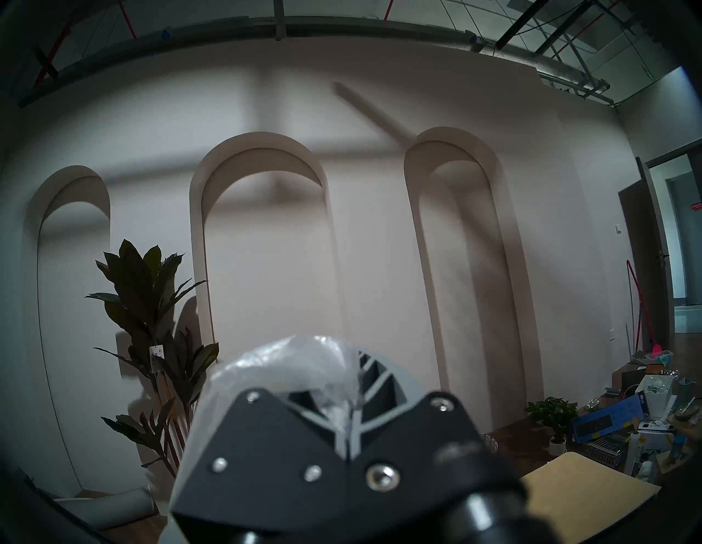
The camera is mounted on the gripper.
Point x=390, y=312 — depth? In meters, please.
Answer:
1.533 meters.
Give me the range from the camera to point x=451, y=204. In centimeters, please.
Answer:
189.3 centimeters.
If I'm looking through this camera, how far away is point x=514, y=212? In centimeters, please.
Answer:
176.2 centimeters.
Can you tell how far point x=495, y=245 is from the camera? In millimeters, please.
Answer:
1916 millimeters.
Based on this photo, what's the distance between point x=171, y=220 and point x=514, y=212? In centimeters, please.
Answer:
217.5 centimeters.
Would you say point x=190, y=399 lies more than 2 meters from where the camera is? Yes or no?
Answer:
No.
